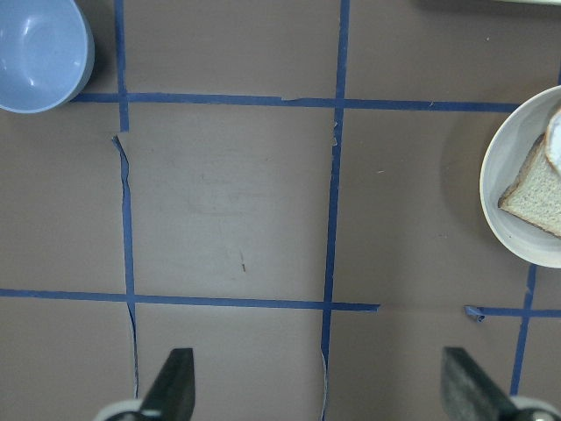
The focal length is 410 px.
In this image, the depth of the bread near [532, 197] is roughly 18 in.
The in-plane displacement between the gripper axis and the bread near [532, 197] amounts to 10 in right and 2 in up.
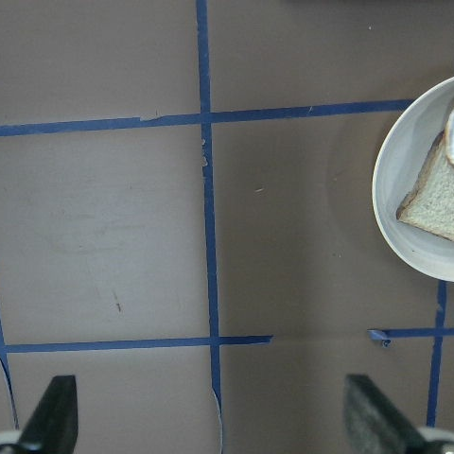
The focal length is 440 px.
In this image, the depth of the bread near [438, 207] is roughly 17 in.
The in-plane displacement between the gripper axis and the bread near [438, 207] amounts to 9 in right and 2 in up.
